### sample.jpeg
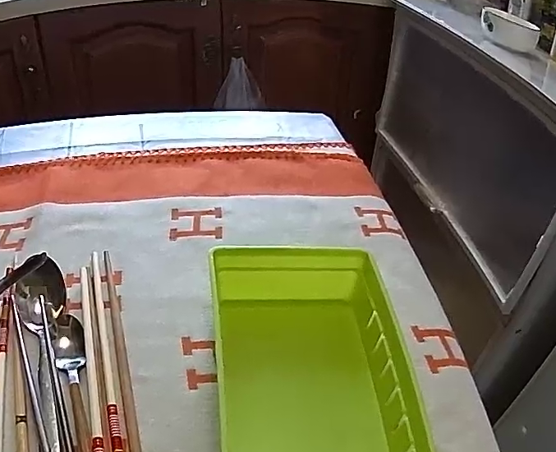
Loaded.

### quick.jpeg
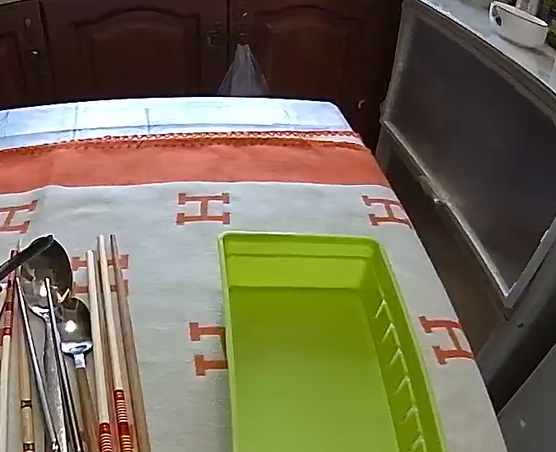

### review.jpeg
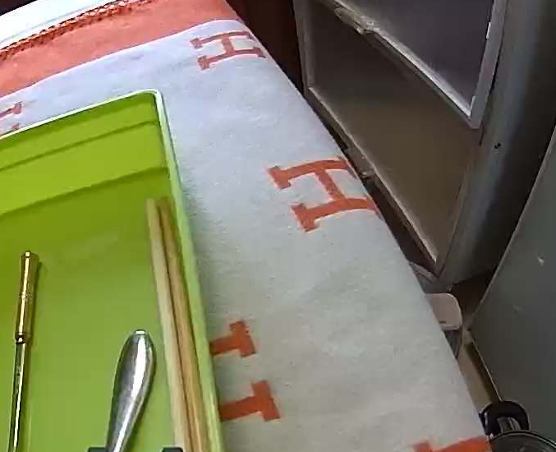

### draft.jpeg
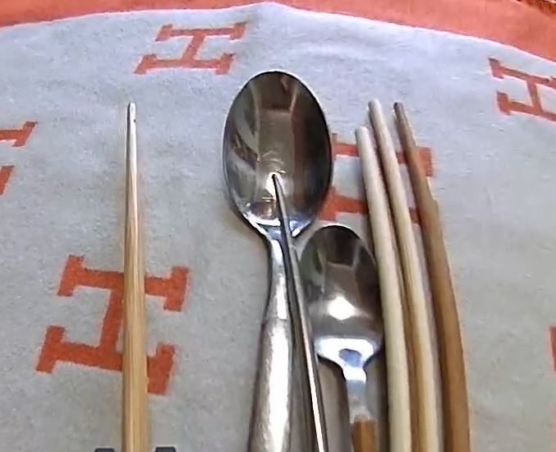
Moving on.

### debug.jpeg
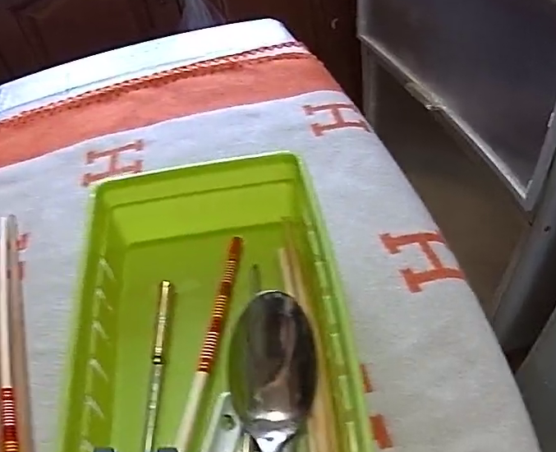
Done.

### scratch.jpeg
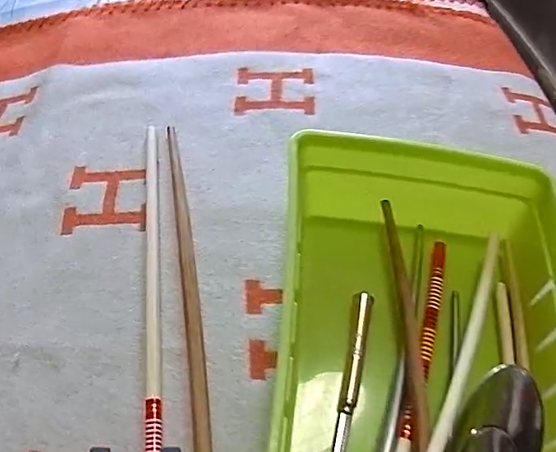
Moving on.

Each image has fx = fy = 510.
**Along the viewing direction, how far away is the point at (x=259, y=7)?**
approx. 352 mm

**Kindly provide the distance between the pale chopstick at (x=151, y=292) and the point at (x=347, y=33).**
approx. 233 mm

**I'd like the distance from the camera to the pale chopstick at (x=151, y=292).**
approx. 203 mm

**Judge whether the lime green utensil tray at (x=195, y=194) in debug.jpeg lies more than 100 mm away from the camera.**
yep

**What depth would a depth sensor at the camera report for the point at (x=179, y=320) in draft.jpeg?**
approx. 154 mm

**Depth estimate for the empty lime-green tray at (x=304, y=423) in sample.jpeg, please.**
approx. 293 mm

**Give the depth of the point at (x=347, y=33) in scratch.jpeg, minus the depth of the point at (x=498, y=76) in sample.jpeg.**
-383 mm

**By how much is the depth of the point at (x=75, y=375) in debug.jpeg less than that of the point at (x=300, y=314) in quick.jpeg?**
168 mm

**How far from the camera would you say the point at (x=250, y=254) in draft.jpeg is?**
approx. 169 mm

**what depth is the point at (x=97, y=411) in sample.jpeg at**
approx. 269 mm

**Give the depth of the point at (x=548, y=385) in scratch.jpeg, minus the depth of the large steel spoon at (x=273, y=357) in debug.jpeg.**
-36 mm

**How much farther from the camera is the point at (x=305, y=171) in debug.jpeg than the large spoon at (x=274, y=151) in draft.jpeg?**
92 mm

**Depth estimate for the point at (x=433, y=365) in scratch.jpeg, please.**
approx. 191 mm

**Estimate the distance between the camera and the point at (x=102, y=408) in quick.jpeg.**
approx. 262 mm

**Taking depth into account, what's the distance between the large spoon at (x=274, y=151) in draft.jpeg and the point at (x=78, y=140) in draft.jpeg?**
approx. 89 mm

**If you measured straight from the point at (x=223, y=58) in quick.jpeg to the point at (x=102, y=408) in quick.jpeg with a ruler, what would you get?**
approx. 888 mm

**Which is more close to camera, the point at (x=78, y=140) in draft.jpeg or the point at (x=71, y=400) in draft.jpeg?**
the point at (x=71, y=400) in draft.jpeg

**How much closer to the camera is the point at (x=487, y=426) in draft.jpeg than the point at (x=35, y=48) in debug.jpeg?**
726 mm

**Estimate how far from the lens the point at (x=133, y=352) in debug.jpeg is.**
approx. 237 mm

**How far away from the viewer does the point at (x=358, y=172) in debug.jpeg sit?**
approx. 335 mm

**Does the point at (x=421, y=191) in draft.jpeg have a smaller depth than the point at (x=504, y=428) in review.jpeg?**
yep

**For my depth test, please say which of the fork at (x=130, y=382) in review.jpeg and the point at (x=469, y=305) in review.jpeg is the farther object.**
the point at (x=469, y=305) in review.jpeg

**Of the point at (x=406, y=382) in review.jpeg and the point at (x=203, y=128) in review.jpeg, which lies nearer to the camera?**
the point at (x=406, y=382) in review.jpeg

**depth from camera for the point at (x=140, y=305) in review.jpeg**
approx. 207 mm

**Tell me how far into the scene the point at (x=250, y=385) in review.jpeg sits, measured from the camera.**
approx. 184 mm

